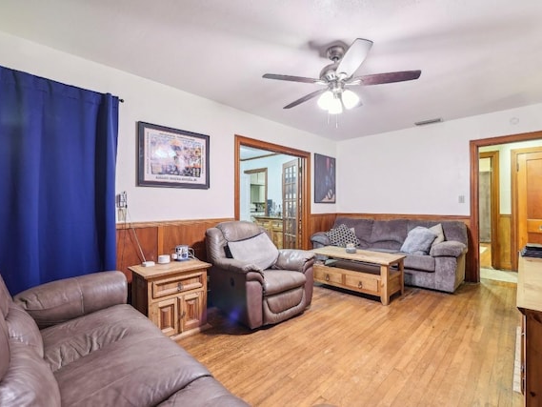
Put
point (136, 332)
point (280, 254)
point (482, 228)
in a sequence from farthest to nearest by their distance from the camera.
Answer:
point (482, 228), point (280, 254), point (136, 332)

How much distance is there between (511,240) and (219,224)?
4878 mm

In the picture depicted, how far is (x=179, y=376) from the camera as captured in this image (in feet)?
3.91

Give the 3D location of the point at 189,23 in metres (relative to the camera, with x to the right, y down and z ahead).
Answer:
(-0.57, -1.26, 1.94)

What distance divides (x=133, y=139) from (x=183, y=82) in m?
0.78

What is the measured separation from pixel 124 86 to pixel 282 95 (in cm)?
162

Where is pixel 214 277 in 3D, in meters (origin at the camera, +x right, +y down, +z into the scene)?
(-0.58, 0.78, 2.89)

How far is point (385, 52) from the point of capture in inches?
86.8

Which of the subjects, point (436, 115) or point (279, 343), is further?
point (436, 115)

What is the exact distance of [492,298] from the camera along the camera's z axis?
3214mm

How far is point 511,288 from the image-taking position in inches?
140

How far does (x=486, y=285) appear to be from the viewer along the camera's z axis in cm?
375

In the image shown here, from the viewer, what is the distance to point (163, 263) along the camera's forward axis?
104 inches

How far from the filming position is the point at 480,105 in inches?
134

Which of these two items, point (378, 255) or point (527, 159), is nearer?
point (378, 255)

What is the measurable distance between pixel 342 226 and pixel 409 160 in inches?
62.1

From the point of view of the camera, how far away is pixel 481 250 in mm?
5614

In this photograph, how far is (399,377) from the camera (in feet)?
5.98

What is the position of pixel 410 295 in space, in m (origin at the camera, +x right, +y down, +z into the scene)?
(1.78, 1.17, 3.40)

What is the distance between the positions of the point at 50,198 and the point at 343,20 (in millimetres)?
2555

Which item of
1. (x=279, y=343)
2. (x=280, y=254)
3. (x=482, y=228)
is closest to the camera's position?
(x=279, y=343)

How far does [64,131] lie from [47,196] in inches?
21.3

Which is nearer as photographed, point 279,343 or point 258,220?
point 279,343
